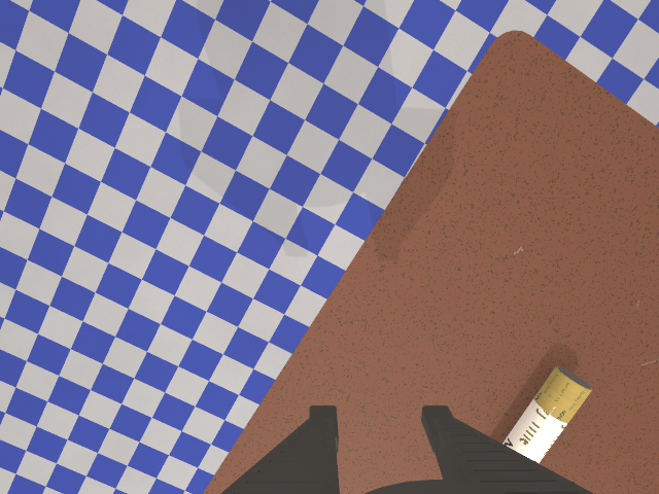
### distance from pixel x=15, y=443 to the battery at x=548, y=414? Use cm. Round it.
approximately 29 cm

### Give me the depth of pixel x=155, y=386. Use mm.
approximately 210 mm

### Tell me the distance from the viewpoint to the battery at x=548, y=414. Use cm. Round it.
approximately 20 cm

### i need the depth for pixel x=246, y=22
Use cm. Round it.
approximately 17 cm

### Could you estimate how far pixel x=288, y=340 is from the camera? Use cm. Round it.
approximately 20 cm

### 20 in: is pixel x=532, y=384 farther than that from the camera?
no

